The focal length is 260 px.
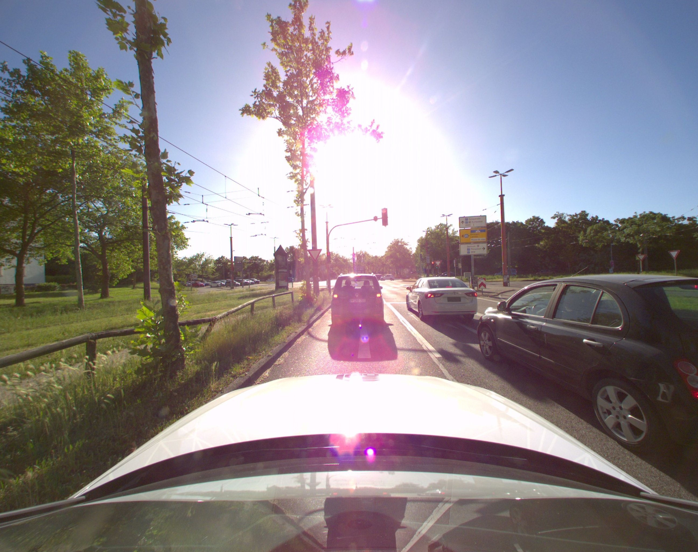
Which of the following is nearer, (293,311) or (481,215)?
(293,311)

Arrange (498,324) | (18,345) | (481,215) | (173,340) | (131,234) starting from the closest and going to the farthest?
(173,340) < (498,324) < (18,345) < (481,215) < (131,234)

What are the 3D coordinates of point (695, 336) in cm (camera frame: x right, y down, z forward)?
(269, 49, 206)

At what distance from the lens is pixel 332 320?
897cm

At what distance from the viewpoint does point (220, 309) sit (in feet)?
41.1

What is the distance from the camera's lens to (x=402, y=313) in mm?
10472

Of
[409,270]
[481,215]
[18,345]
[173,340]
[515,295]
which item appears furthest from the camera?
[409,270]

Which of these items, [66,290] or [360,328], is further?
[66,290]

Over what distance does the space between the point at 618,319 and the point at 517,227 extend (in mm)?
70300

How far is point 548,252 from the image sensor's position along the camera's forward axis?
62.5 metres

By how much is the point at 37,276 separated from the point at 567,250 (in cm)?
9678

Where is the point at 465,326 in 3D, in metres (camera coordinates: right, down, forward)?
(3.26, 1.51, 7.65)

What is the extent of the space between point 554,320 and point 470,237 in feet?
67.7

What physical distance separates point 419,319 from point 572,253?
67502 mm

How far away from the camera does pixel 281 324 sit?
7.34 metres

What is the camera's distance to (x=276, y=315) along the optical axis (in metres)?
7.63

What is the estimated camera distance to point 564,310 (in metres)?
3.35

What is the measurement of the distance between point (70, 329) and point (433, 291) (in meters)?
10.8

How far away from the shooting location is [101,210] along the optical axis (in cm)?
2689

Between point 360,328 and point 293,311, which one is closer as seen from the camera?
point 360,328

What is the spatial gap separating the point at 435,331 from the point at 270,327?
4528 mm

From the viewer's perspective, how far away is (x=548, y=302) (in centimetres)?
332

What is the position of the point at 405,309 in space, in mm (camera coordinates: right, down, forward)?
(2324, 1559, 11863)
